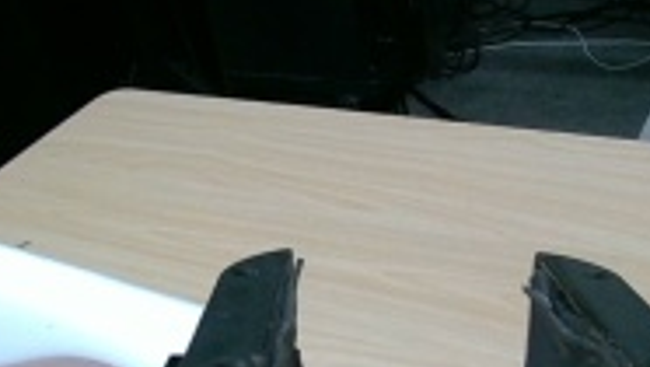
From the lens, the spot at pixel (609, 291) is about 89 mm away.
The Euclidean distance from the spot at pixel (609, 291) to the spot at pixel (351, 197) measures 426 mm.
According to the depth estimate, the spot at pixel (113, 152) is 636 mm from the camera.
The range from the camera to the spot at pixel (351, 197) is 515 mm.
